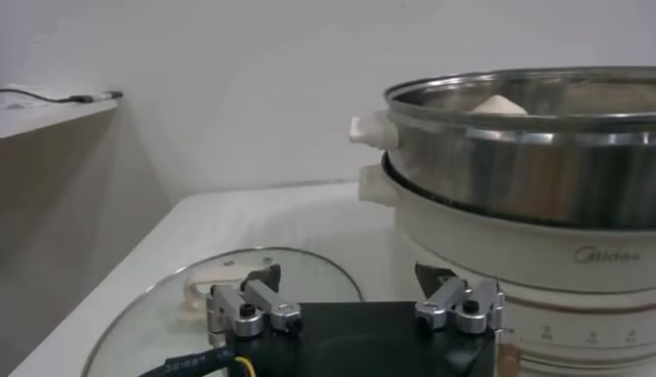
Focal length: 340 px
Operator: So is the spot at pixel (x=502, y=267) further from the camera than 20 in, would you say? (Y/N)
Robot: N
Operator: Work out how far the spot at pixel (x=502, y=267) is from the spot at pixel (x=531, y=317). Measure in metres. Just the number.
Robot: 0.044
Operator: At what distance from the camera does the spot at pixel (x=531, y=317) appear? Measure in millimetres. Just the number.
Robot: 255
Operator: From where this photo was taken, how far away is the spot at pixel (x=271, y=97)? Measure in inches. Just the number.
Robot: 25.4
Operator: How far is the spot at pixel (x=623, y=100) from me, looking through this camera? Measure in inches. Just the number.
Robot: 14.5
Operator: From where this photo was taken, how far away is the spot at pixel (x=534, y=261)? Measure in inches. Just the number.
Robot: 9.4
